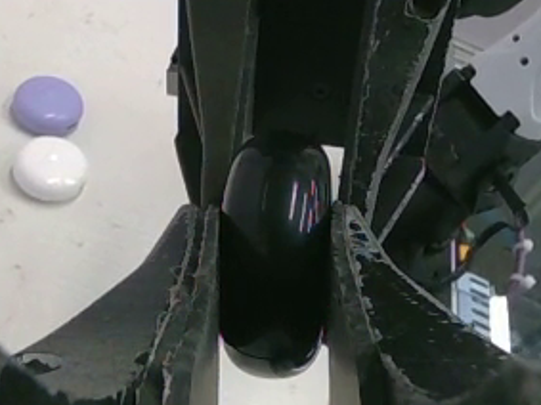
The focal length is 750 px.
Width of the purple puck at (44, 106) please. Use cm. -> 4.9 cm.
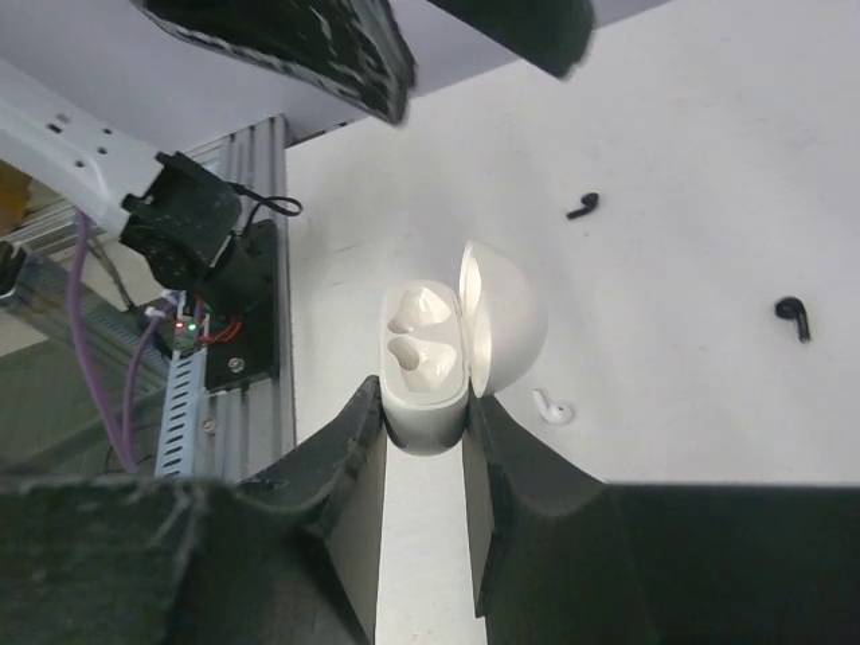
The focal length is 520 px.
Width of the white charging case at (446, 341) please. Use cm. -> 4.6 cm.
